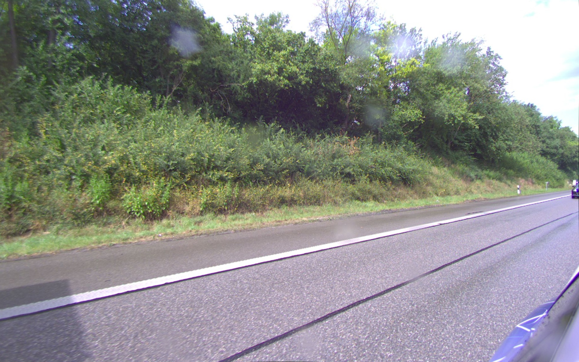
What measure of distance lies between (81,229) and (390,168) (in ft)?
64.3

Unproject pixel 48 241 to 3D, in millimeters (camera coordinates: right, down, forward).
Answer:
(-5545, 1438, 6993)

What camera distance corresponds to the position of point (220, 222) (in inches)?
423

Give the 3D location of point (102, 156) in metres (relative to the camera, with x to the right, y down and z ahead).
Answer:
(-6.27, -0.68, 10.23)

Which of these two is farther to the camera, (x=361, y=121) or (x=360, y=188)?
(x=361, y=121)

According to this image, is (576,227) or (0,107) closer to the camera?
(576,227)

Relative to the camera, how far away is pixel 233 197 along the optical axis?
12.2 metres

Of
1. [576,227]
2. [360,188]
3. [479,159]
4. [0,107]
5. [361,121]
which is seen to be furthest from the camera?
[479,159]

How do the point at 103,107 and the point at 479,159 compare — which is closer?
the point at 103,107

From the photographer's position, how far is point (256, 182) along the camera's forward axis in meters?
13.9

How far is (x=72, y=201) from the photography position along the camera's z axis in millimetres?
9276

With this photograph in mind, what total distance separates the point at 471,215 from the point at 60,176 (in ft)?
49.2

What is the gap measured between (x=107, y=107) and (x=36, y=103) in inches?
93.5

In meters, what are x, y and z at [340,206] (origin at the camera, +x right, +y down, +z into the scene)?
(2.90, 1.48, 15.98)

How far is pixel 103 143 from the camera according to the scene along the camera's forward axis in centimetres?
1122

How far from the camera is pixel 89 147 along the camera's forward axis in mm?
10757

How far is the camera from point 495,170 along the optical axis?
39.5 metres

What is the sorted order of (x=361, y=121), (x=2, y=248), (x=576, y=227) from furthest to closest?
1. (x=361, y=121)
2. (x=576, y=227)
3. (x=2, y=248)

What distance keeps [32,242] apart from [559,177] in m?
82.8

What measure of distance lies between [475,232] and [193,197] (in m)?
9.40

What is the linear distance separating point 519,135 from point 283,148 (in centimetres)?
3912

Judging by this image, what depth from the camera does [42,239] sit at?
7214 millimetres

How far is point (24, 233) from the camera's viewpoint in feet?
26.2
